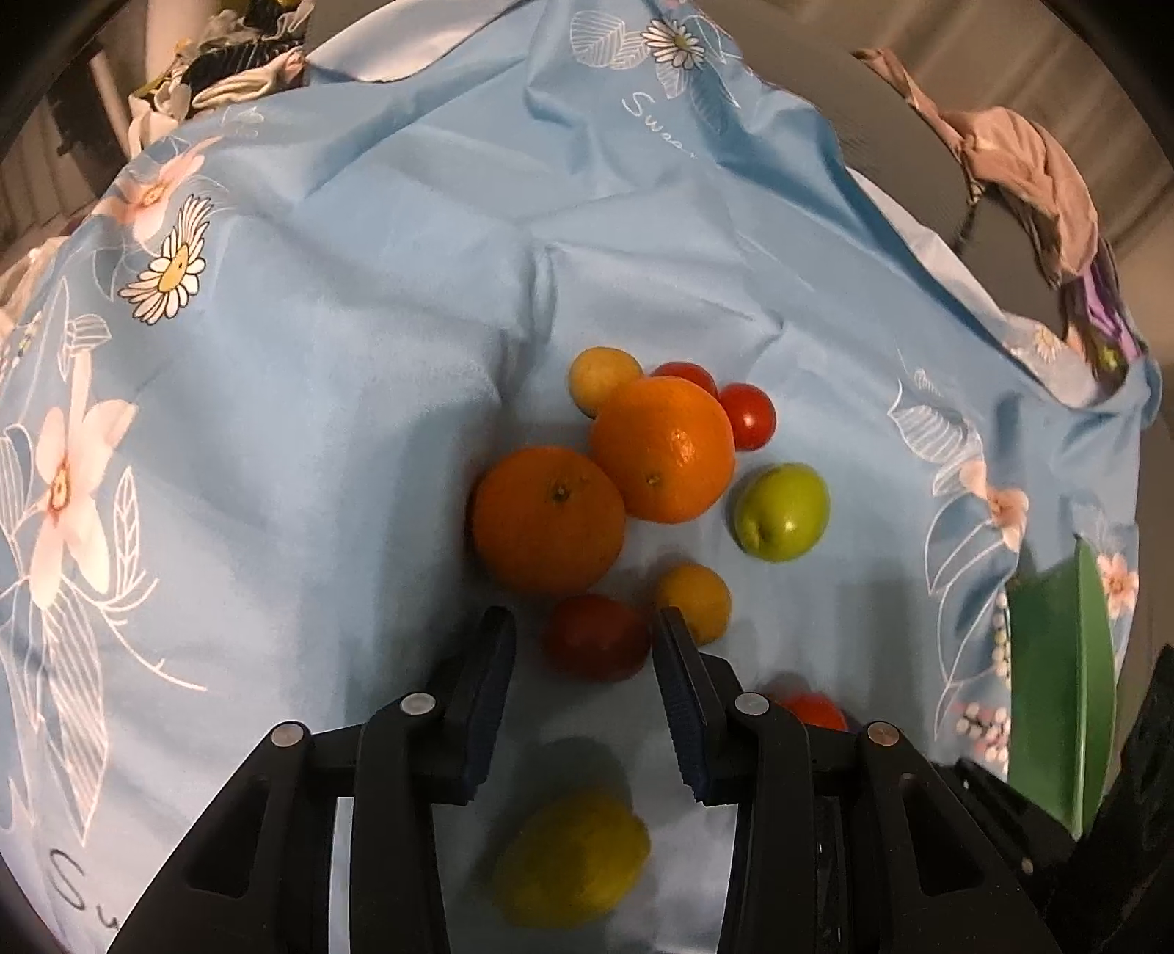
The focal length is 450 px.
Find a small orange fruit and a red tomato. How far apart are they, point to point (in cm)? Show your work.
Small orange fruit: pixel (548, 514), depth ≈ 10.9 cm
Red tomato: pixel (748, 405), depth ≈ 16.4 cm
Difference in the image plane ≈ 8.2 cm
Depth difference = 16.4 - 10.9 = 5.5 cm
Straight-line distance = √(difference in the image plane² + depth difference²) = √(8.2² + 5.5²) = 9.9 cm
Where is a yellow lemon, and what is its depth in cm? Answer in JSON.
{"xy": [577, 856], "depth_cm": 8.2}
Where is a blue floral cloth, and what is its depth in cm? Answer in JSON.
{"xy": [263, 379], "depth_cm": 12.0}
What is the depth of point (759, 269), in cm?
22.6
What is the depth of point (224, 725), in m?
0.088
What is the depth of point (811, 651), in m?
0.155
